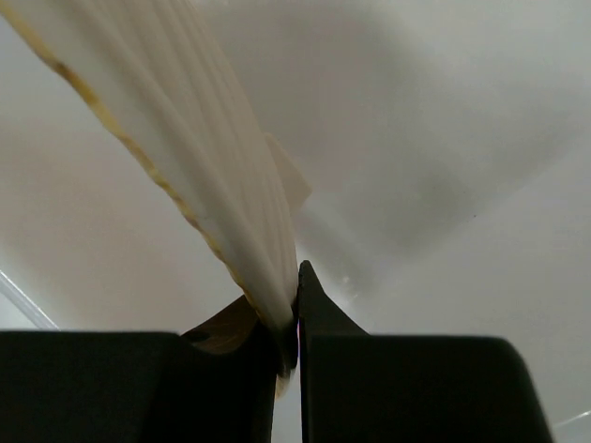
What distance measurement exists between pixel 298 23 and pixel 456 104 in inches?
3.91

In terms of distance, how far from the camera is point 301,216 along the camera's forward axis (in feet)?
0.817

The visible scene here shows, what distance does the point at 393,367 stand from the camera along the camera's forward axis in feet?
0.105

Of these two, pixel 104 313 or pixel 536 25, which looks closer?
pixel 536 25

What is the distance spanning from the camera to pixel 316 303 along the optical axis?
0.096 metres

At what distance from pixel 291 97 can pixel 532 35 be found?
0.130 meters

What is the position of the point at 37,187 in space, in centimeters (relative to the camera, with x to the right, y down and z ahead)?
(-21.1, -2.8, 30.4)

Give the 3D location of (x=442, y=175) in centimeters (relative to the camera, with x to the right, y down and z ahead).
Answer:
(8.7, -2.7, 21.5)

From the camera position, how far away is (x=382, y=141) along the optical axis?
0.713ft

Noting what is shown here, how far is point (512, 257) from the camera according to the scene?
0.716ft

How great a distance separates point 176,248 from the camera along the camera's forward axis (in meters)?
0.288

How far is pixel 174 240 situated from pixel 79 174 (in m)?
0.091

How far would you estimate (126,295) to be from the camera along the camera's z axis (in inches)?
12.67

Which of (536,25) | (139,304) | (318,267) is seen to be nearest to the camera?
(536,25)

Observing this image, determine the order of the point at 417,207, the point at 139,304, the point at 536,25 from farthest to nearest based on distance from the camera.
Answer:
the point at 139,304, the point at 417,207, the point at 536,25

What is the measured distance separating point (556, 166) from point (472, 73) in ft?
0.226

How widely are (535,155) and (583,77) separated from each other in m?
0.042

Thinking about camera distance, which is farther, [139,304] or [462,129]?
[139,304]

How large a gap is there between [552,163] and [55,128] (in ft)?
1.094

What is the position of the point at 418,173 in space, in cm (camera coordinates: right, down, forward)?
(7.4, -2.9, 21.8)

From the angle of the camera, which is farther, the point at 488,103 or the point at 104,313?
the point at 104,313

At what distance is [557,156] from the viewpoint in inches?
7.62

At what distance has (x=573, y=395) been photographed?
0.243 m
